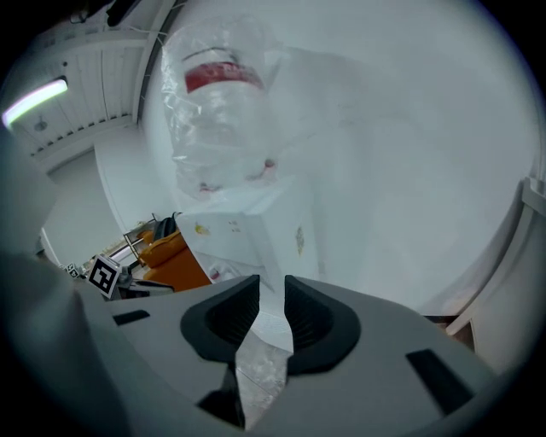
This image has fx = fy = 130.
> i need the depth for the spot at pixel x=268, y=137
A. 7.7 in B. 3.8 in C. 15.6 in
C
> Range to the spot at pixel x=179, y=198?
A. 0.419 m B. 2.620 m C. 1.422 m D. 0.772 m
C
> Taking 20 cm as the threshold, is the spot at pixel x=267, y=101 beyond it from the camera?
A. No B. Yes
B
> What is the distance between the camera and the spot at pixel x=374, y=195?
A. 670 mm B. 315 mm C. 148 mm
B
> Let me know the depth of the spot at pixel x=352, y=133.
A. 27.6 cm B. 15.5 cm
A
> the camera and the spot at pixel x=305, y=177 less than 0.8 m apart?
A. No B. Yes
B
